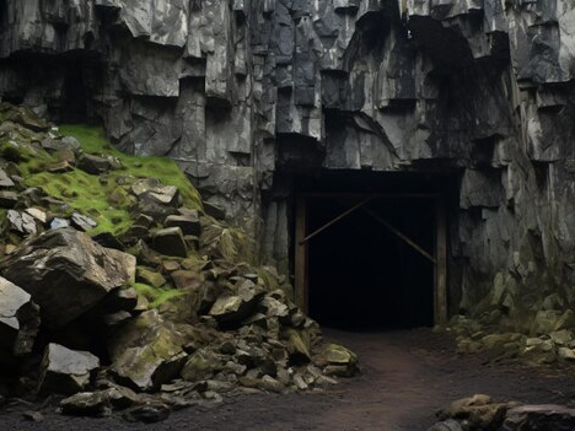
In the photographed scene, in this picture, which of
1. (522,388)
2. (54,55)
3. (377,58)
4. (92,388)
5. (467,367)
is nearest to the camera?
(92,388)

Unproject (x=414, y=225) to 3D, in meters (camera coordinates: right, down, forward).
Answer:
(6.08, 0.47, 30.53)

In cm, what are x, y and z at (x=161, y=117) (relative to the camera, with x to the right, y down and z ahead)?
(-436, -341, 2235)

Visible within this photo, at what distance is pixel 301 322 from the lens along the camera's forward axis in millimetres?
17027

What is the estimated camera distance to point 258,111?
79.6 feet

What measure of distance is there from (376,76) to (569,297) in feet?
38.4

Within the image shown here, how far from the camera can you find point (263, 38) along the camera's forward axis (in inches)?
981

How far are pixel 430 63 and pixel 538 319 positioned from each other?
10.6 m

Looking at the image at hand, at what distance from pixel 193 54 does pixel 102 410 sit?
47.3ft

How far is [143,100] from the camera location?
22.2 metres

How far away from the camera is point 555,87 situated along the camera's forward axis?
1810 cm

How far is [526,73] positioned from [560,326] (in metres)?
7.32

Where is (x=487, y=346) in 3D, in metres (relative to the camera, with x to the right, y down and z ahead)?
(6.16, 4.06, 19.63)

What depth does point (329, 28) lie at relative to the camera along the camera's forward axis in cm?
2500

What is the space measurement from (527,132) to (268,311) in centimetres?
958

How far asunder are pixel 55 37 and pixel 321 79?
9.80 metres

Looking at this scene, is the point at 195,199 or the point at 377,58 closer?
the point at 195,199

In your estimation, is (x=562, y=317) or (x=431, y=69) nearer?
(x=562, y=317)

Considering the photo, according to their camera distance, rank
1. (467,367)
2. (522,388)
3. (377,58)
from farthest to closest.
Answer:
(377,58) > (467,367) > (522,388)

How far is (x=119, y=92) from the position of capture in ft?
72.4

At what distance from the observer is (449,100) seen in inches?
978

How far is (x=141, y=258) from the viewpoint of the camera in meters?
15.2
